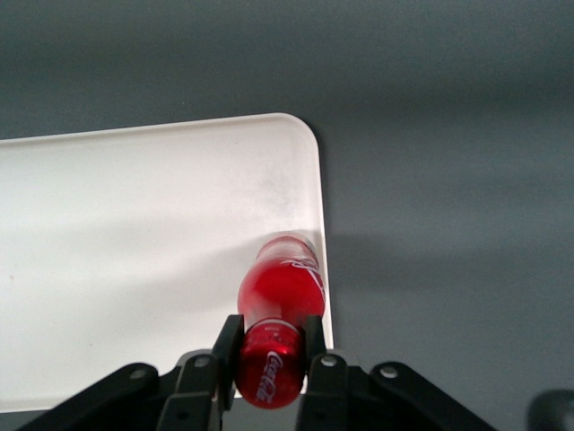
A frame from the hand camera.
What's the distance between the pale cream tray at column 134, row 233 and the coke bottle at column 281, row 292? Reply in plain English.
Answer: The 3D distance between the pale cream tray at column 134, row 233 and the coke bottle at column 281, row 292 comes to 20.6 cm.
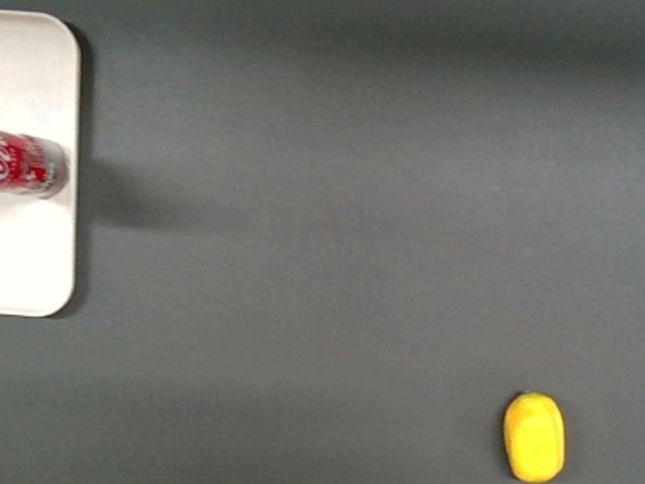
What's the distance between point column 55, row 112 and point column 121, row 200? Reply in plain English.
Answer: The 3D distance between point column 55, row 112 and point column 121, row 200 comes to 9.6 cm.
